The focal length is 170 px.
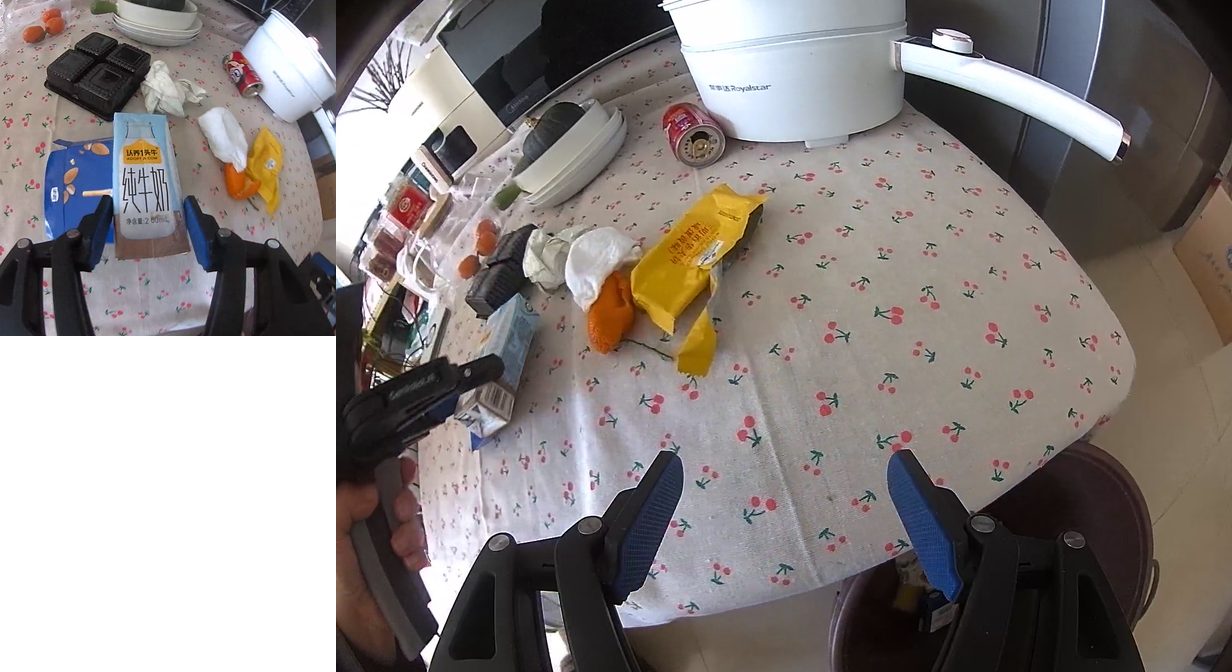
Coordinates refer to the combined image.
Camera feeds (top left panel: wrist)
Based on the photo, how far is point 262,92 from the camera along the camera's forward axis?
0.293m

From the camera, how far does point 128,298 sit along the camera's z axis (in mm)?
141

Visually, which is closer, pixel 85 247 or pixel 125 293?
pixel 85 247

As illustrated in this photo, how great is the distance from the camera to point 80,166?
145 millimetres

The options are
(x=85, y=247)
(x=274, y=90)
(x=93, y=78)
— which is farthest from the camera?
(x=274, y=90)

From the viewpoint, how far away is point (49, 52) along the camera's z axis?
181mm

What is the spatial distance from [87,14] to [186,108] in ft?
0.999

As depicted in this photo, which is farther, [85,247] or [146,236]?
[146,236]

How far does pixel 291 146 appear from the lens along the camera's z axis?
319mm

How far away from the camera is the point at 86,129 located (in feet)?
0.580

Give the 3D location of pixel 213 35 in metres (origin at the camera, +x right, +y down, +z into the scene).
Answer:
(0.126, -0.326, 0.334)

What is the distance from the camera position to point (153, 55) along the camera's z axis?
0.809 feet

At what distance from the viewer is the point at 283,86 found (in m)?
0.253

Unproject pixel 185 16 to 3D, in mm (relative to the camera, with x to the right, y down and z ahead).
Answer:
(37, -243, 203)

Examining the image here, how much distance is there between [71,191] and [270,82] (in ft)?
1.198

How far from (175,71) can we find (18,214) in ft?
0.939

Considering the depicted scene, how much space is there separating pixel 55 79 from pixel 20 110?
0.060 meters
